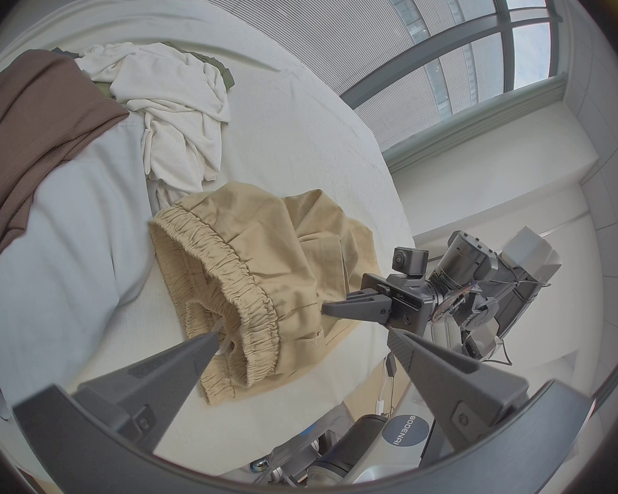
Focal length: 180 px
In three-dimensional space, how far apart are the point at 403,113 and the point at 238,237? around 187 cm
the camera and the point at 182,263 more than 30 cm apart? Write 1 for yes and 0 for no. 0
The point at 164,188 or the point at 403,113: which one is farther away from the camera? the point at 403,113
